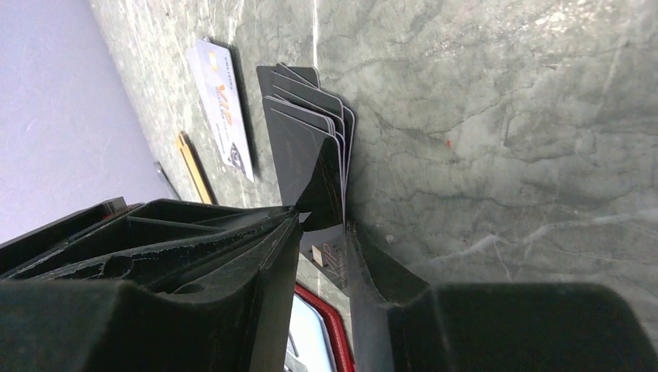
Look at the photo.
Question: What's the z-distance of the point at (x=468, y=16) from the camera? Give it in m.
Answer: 0.076 meters

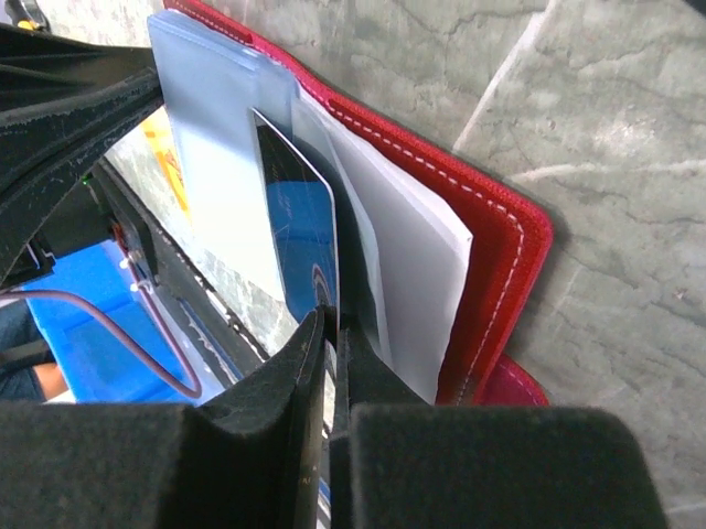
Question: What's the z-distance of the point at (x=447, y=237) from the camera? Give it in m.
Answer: 0.097 meters

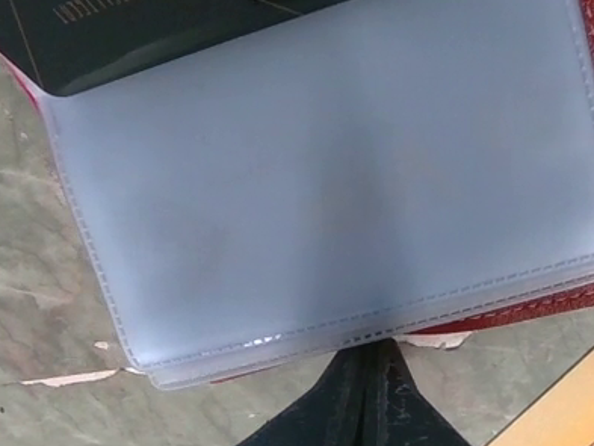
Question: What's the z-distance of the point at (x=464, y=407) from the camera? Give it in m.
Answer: 0.154 meters

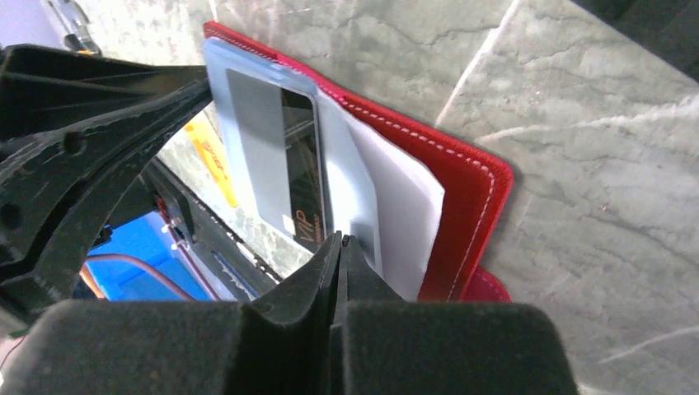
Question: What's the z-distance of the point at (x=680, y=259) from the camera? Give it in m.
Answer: 0.074 meters

